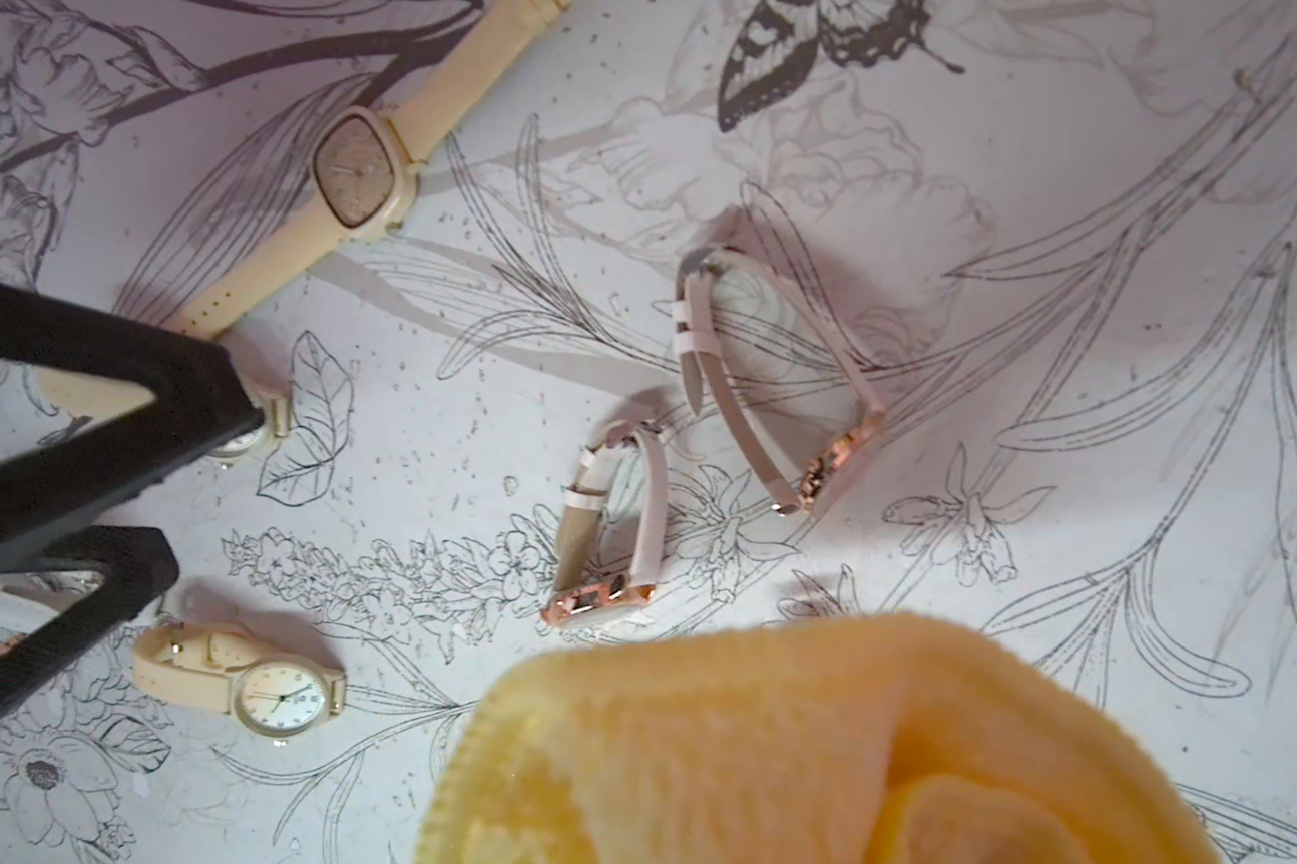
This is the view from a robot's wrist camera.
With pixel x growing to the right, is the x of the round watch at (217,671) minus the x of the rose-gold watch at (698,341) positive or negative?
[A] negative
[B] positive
[A]

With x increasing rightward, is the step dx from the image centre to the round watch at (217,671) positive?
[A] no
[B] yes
[A]

